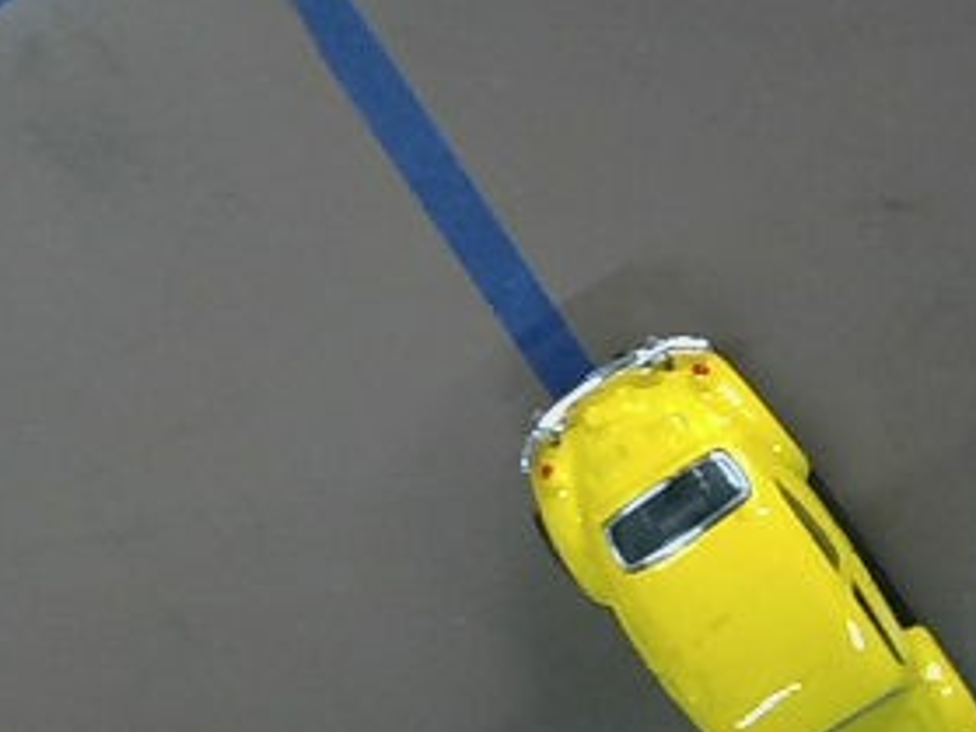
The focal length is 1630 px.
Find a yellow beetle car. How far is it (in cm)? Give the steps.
Location: (687, 513)
Edge pixels: (654, 674), (848, 536)
Apparent span = √((848 − 654)² + (674 − 536)²) = 238 px
Physical span ≈ 4.3 cm
Depth = focal length × physical span ÷ apparent span = 1630 × 4.3 ÷ 238 = 29.4 cm
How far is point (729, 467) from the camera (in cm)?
27.7
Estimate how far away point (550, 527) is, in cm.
29.2
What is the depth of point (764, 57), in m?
0.29
